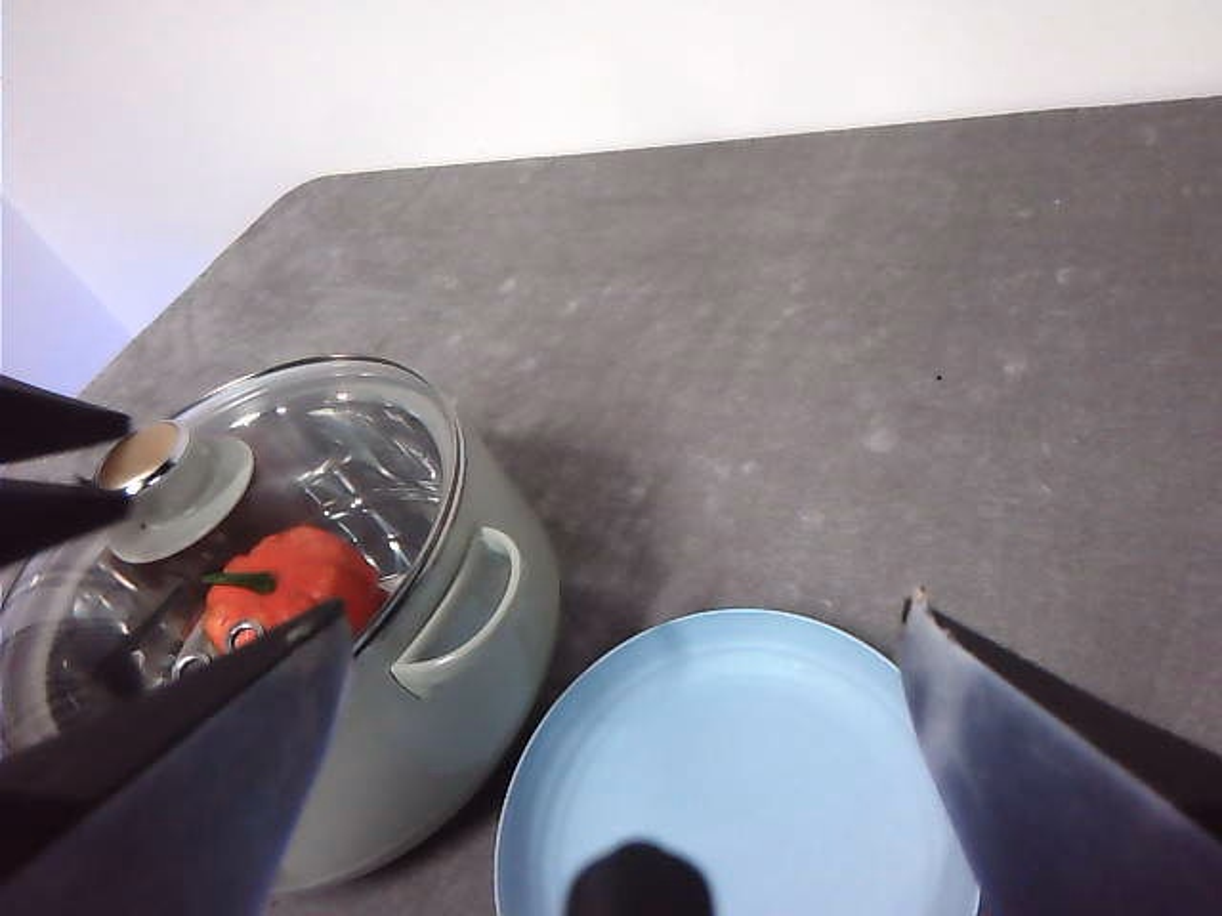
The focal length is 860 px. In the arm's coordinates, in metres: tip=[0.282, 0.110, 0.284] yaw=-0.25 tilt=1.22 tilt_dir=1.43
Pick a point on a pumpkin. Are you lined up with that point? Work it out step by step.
Pumpkin: at (289, 575)
Going straight down, the gripper lands: below the picture
Error right in the picture ~ -0.210 m
Error up in the picture ~ 0.184 m
Picture right, in the arm's axes = (cos(yaw), sin(yaw)) = (cos(-0.25), sin(-0.25)) = (0.969, -0.247)
Picture up, in the arm's axes = (-sin(yaw), cos(yaw)) = (0.247, 0.969)
Move = error right * picture right + error up * picture up = -0.210 * (0.969, -0.247) + 0.184 * (0.247, 0.969) = (-0.158, 0.230) m
New position = tip + move = (0.282, 0.110) + (-0.158, 0.230) = (0.124, 0.340) m
Distance to move = sqrt((-0.158)**2 + 0.230**2) = 0.279 m
Lined up (within 0.02 m)? 0.279 >= 0.02, so no
